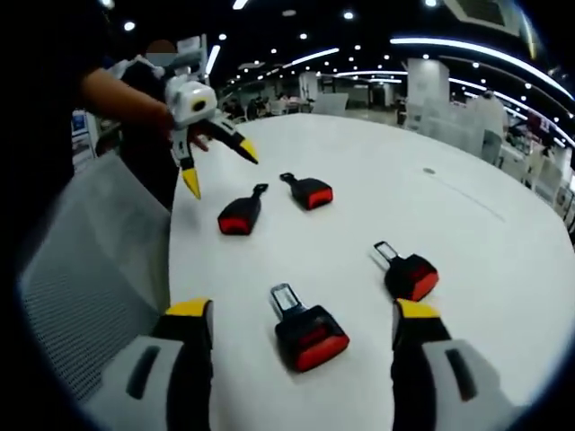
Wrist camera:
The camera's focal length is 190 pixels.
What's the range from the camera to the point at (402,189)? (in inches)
13.5
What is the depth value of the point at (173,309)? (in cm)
7.5
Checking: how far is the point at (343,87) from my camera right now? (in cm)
479.0
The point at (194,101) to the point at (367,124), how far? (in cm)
107.9
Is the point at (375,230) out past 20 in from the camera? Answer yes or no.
no
